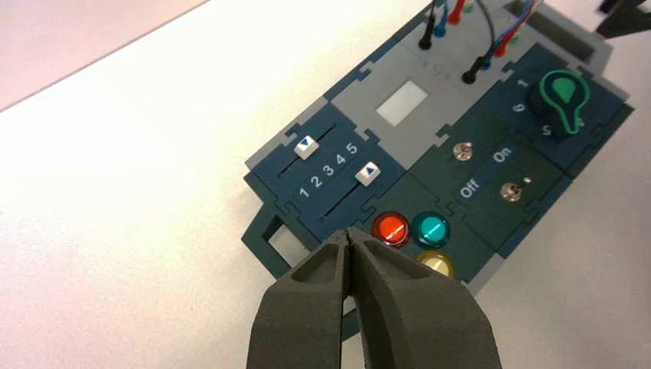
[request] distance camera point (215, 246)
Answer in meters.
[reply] The camera is separated from point (215, 246) by 0.371 meters.
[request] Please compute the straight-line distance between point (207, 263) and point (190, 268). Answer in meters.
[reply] Measured point to point, point (207, 263) and point (190, 268) are 0.020 meters apart.
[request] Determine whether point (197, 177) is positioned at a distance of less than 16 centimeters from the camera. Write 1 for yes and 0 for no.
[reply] 0
